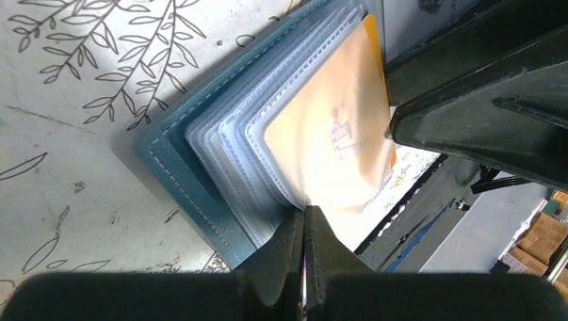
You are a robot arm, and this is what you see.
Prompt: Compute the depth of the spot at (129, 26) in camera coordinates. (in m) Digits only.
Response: 0.092

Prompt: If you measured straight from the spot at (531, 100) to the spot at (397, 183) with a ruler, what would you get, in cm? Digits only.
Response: 10.9

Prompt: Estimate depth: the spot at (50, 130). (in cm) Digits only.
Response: 9.1

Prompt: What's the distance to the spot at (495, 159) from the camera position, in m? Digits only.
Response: 0.142

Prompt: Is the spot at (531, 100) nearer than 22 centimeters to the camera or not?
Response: Yes.

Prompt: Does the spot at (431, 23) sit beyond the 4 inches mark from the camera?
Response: Yes.

